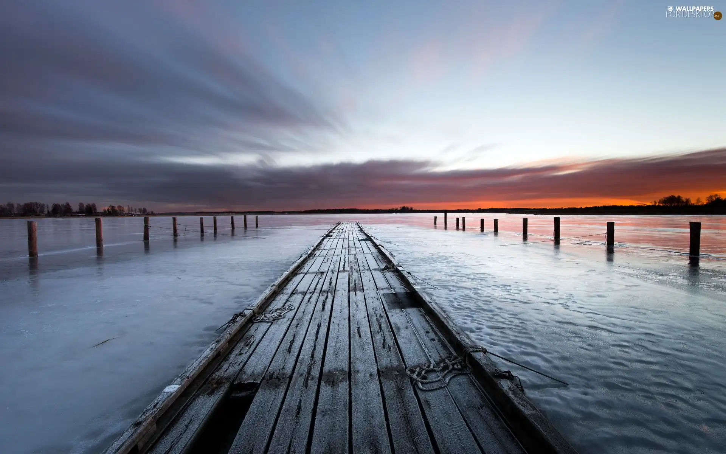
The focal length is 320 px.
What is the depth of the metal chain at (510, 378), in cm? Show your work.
Edge pixels: (495, 369), (523, 388)
Physical size ≈ 28.4 cm
Size in pixels = √((523 - 495)² + (388 - 369)²) = 34 px
Distance = focal length · physical size / size in pixels = 320 · 28.4 / 34 = 267.3 cm
